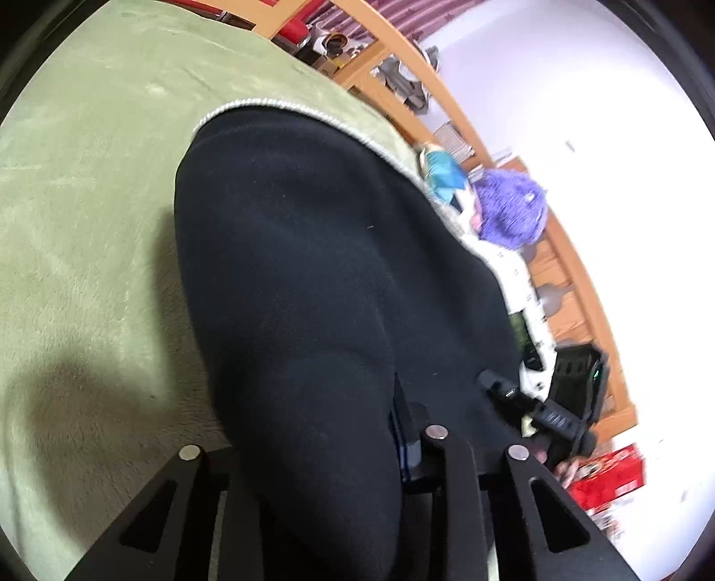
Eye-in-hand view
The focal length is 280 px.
**Range to pixel column 511, row 241 (metres)?**
Depth: 0.962 meters.

**Based on this photo, what's the distance between pixel column 511, row 241 and the wooden rail located at column 447, row 102 (metres)?**
Looks like 0.595 meters.

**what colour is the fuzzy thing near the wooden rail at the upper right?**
purple

**Need depth of the wooden rail located at column 447, row 102 from the camera. Give it in metres.**
It's 0.674 meters away.

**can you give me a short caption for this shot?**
gripper holding up dark fabric over a bed

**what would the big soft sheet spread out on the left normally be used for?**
it's normally used to cover a bed or keep someone warm.

**What's the depth of pixel column 532, row 143 in this frame (metres)?**
1.016 meters, roughly.

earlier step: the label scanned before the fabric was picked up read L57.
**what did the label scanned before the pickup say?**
L57

